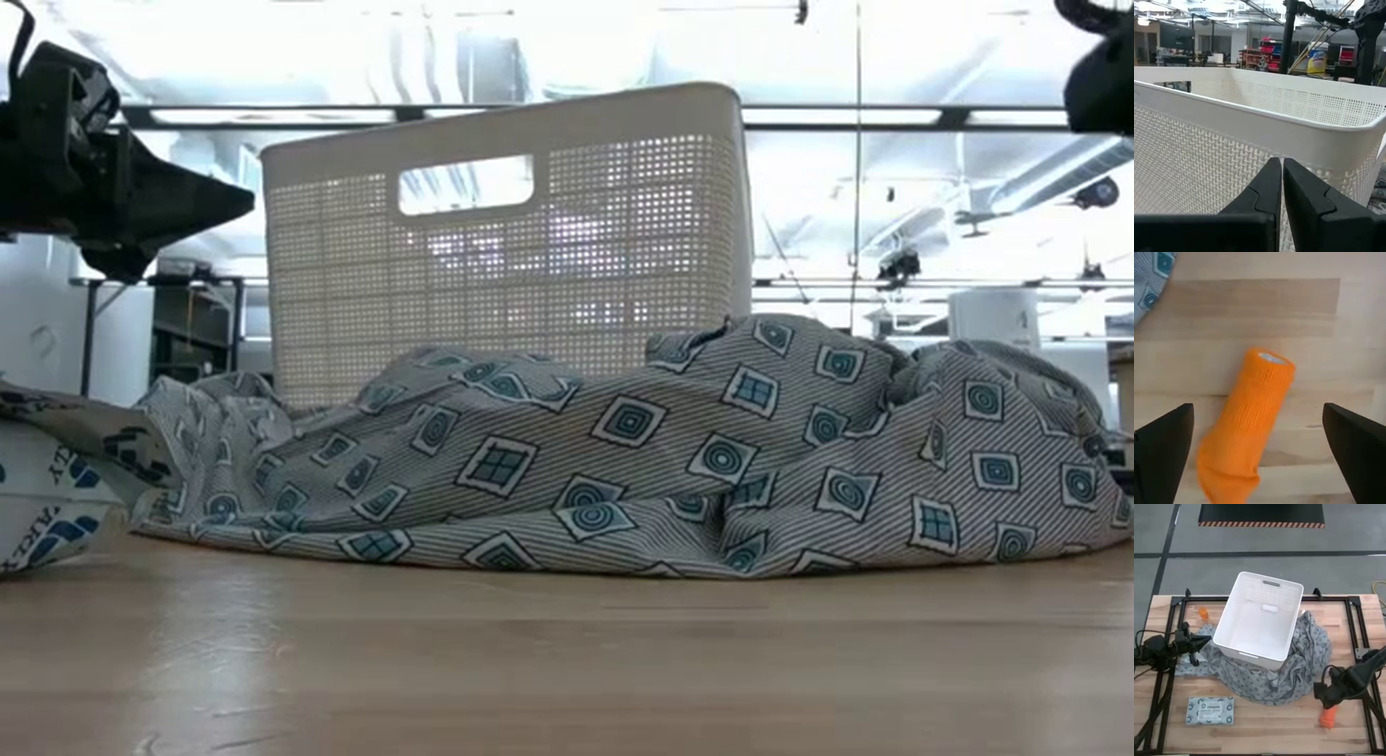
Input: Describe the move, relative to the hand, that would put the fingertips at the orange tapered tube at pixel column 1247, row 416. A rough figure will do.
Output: Approximately 0 inches left, 2 inches down and 3 inches forward.
